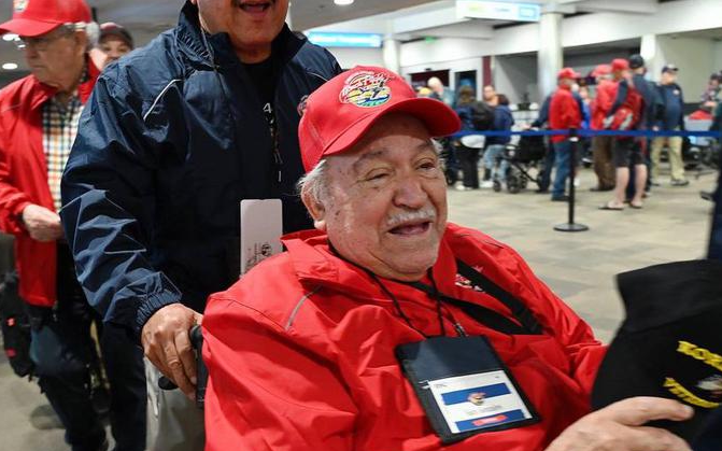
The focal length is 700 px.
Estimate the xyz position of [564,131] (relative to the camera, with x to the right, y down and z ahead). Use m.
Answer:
(2.08, -0.95, 7.36)

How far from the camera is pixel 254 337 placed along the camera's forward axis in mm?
1168

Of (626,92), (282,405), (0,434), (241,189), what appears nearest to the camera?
(282,405)

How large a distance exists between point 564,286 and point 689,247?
1.89 m

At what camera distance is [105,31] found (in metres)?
3.69

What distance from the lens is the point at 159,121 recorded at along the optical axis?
1612mm

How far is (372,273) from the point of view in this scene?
1327 mm

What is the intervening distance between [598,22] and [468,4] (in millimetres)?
6266

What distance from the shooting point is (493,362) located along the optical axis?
127cm

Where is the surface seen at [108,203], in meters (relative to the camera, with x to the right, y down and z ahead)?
(-0.57, -0.05, 1.56)

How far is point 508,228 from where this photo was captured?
7955 millimetres

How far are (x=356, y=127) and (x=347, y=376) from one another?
17.3 inches

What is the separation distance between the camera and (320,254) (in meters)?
1.29

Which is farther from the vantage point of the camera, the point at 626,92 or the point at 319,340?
the point at 626,92

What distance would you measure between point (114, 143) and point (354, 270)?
0.70 meters

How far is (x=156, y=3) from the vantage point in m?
11.8

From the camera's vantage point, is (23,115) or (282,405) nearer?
(282,405)

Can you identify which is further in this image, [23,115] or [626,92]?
[626,92]

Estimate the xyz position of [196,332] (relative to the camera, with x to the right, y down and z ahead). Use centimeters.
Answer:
(-31, 20, 132)

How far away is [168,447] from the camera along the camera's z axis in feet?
4.75

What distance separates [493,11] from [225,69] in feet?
49.4

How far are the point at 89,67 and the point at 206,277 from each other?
1346 millimetres

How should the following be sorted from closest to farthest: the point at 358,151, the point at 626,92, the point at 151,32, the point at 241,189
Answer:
1. the point at 358,151
2. the point at 241,189
3. the point at 626,92
4. the point at 151,32
